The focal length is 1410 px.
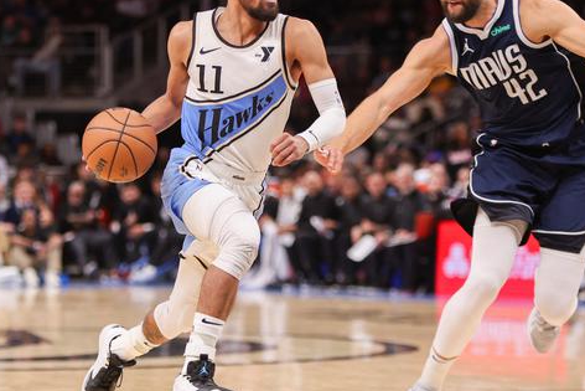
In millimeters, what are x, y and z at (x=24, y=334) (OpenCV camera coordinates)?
(-2031, 1051, 10682)

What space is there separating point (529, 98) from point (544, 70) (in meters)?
0.14

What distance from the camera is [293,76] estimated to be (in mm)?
6370

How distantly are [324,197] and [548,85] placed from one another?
1184cm

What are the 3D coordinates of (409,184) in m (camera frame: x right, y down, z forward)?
(1.43, -0.14, 17.25)

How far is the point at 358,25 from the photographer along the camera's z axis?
22.8 m

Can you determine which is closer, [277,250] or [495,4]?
[495,4]

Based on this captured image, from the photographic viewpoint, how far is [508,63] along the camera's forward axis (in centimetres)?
619

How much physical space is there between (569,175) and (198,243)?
167 centimetres

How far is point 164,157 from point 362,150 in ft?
10.6

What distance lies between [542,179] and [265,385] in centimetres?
219

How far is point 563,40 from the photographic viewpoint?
19.8 ft

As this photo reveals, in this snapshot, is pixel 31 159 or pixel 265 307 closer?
pixel 265 307

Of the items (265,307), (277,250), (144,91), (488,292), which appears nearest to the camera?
(488,292)

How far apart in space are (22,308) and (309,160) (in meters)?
6.47

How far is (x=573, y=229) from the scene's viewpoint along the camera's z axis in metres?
6.20

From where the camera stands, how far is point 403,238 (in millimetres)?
17080

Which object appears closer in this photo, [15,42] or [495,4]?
[495,4]

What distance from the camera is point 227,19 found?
6382 millimetres

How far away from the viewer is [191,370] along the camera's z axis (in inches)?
226

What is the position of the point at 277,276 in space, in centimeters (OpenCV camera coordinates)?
(-20, 105, 1839)

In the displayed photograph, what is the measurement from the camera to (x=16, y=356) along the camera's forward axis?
8.99 m

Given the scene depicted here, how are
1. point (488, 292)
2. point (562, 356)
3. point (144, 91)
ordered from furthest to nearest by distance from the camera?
1. point (144, 91)
2. point (562, 356)
3. point (488, 292)
